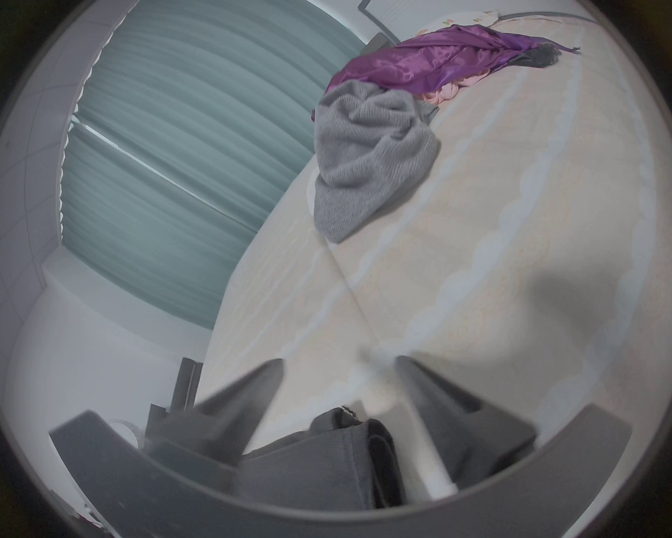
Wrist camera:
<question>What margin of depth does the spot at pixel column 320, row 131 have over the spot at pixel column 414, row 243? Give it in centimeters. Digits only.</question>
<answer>3.8</answer>
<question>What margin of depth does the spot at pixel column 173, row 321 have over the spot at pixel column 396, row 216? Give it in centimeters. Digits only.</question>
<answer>159.5</answer>
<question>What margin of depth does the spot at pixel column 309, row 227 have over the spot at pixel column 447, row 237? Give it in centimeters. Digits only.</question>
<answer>21.3</answer>
